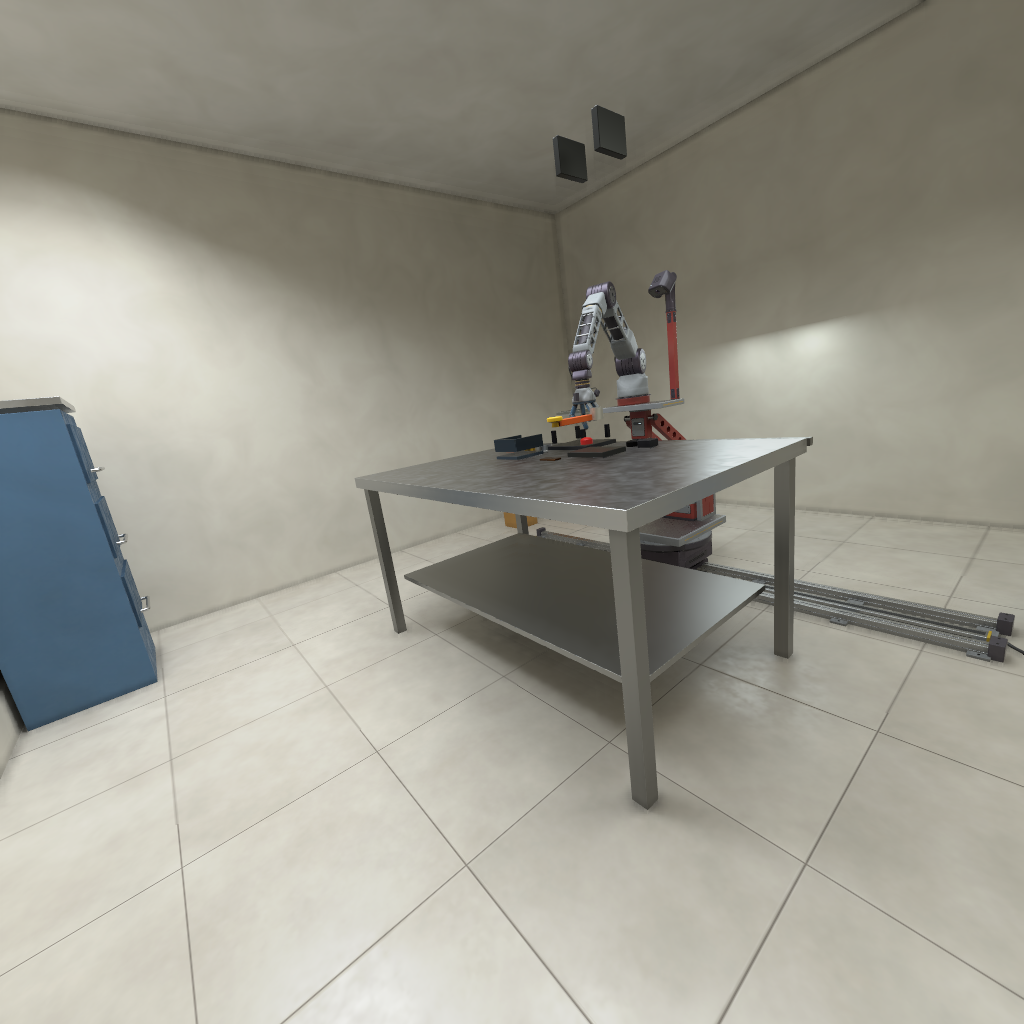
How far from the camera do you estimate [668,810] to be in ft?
3.881

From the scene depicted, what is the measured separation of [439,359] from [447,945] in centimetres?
367.5

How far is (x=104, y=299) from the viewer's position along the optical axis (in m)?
2.528

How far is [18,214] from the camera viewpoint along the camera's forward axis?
2.299 meters

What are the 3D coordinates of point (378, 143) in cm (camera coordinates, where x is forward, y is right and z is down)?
(293.8, -86.3, -238.1)

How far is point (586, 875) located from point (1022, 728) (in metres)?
1.307

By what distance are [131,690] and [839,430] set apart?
438.4 cm

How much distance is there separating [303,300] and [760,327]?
3276 mm

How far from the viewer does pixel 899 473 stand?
2.927 metres

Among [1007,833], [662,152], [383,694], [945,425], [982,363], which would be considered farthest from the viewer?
[662,152]

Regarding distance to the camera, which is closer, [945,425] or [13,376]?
[13,376]

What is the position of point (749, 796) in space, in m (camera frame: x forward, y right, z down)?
(1.191, 0.622, 0.745)

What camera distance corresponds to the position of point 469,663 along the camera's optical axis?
1989mm

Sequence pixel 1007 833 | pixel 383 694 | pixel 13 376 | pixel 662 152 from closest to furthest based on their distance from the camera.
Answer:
pixel 1007 833, pixel 383 694, pixel 13 376, pixel 662 152

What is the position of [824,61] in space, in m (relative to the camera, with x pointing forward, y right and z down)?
(2.714, 1.865, -2.689)

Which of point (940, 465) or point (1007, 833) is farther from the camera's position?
point (940, 465)

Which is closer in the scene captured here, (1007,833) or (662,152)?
(1007,833)

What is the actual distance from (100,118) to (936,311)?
4699 mm

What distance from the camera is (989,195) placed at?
2360 millimetres

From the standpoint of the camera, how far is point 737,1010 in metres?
0.796

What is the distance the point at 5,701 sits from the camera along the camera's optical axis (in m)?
1.891

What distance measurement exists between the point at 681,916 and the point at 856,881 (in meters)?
0.384

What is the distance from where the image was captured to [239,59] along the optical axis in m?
2.139
